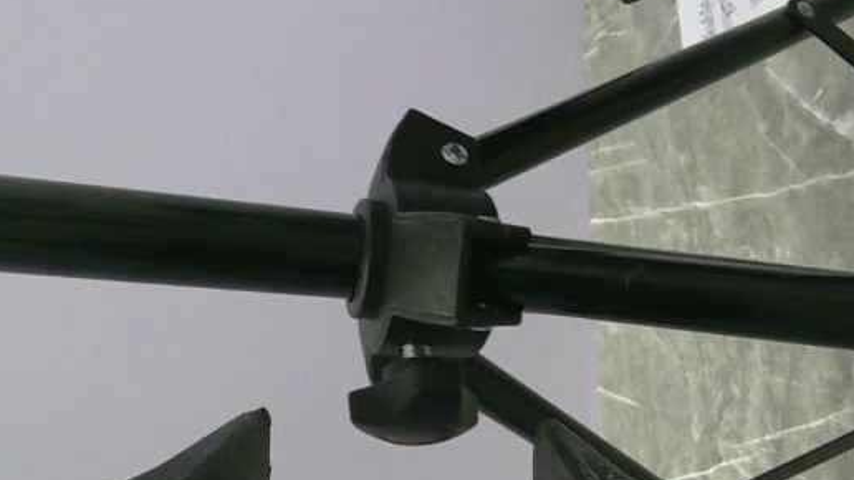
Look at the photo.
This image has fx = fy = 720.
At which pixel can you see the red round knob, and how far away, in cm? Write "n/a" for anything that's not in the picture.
n/a

